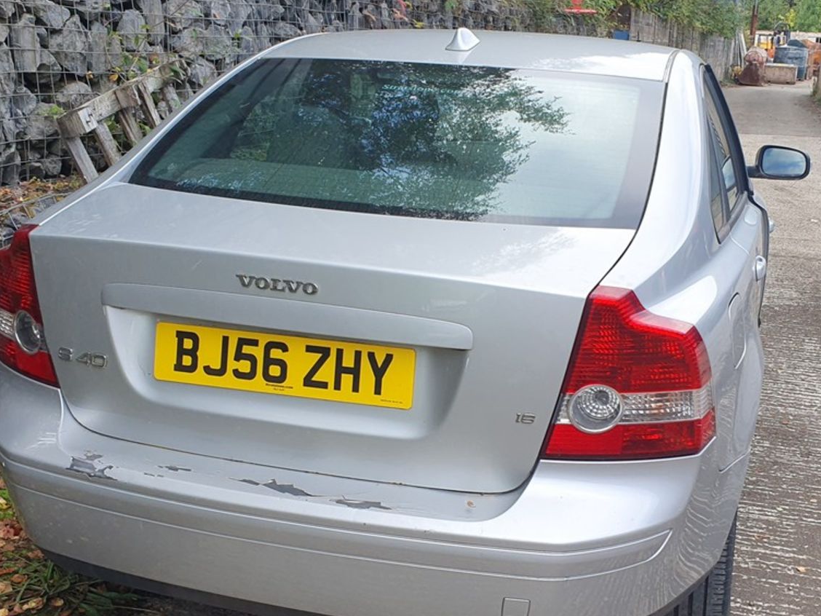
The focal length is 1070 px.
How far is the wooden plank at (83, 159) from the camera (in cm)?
482.0
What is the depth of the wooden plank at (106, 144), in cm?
498.4
